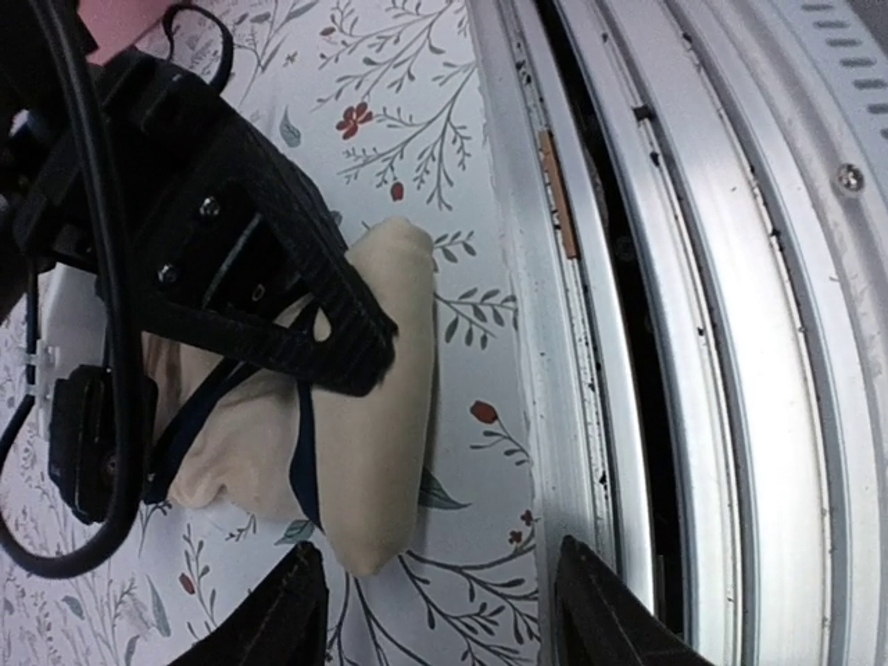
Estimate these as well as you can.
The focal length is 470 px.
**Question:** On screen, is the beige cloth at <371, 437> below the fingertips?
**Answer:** No.

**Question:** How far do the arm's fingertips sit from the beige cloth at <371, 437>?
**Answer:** ~3.4 cm.

